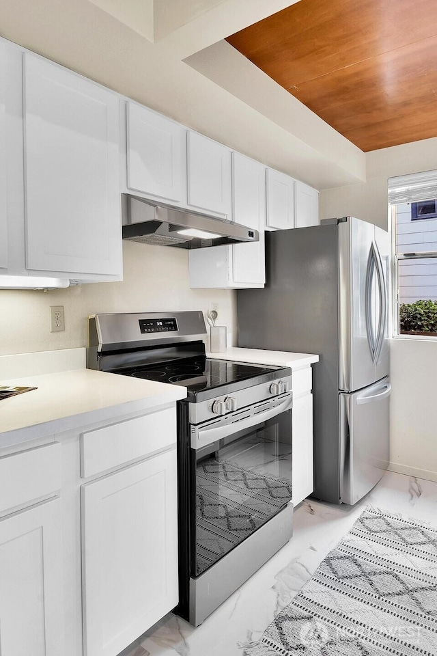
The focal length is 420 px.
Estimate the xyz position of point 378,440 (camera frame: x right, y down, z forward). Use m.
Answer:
(1.09, 0.76, 2.85)

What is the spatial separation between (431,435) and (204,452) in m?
2.09

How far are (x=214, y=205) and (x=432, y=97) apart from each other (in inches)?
57.7

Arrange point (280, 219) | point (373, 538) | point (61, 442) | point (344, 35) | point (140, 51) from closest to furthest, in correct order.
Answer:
point (61, 442) → point (140, 51) → point (344, 35) → point (373, 538) → point (280, 219)

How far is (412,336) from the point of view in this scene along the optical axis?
3107 millimetres

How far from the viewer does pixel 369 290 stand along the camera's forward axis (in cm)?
263

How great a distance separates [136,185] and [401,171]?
2.19 meters

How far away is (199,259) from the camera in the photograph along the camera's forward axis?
8.41 feet

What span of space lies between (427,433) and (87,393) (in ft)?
8.28

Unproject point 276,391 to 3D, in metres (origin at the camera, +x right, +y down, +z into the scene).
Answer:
(0.29, 0.31, 2.05)

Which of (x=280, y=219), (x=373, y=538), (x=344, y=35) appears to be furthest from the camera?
(x=280, y=219)

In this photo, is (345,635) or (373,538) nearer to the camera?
(345,635)

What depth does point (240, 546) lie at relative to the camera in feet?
5.93

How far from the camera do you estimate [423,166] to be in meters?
3.02

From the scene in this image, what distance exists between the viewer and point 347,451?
8.15 feet

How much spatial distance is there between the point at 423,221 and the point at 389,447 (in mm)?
1680

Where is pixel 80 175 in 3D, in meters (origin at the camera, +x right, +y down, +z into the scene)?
(-0.52, -0.58, 1.59)

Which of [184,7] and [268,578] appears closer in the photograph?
[184,7]

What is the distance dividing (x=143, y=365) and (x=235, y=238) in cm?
83

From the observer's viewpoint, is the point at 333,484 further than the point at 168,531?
Yes

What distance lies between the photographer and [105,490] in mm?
1312

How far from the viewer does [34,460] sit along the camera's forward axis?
1119 millimetres

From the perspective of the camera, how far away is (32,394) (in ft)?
4.84
